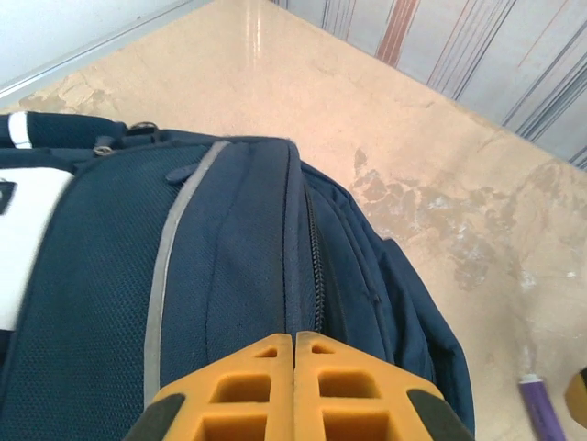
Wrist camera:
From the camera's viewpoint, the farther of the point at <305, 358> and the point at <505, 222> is the point at <505, 222>.
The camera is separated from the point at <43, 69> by 16.1 inches.
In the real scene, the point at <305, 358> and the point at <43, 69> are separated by 19.1 inches, point to point.
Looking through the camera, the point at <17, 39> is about 16.2 inches away.
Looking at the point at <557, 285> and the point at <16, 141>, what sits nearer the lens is the point at <16, 141>.
